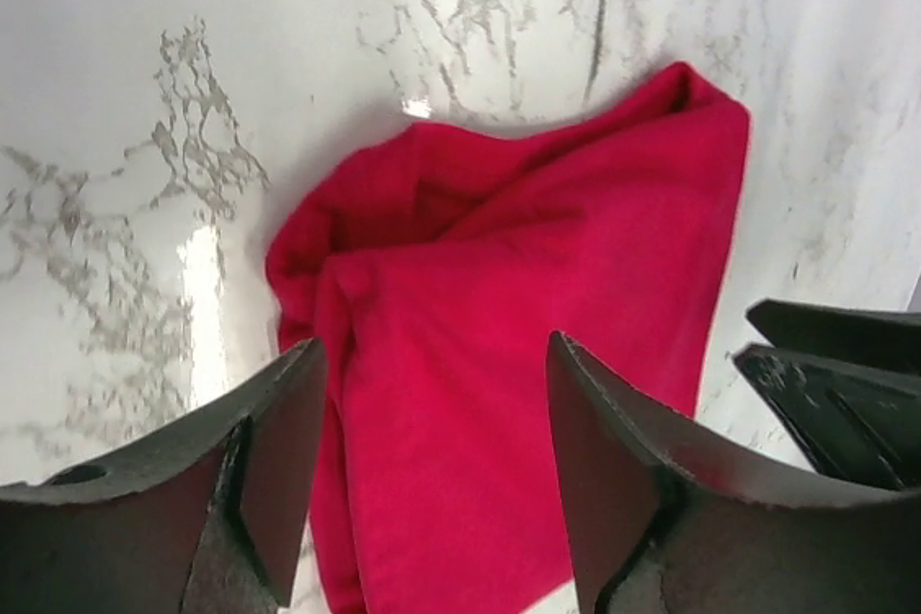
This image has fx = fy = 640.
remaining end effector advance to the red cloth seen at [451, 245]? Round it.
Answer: The gripper's remaining advance to be level with the red cloth seen at [451, 245] is 5 centimeters.
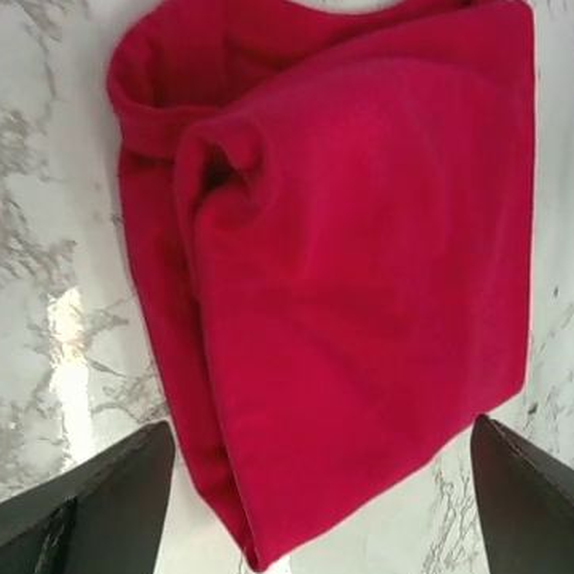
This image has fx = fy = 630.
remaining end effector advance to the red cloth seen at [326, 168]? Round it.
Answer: The gripper's remaining advance to be level with the red cloth seen at [326, 168] is 11 centimeters.
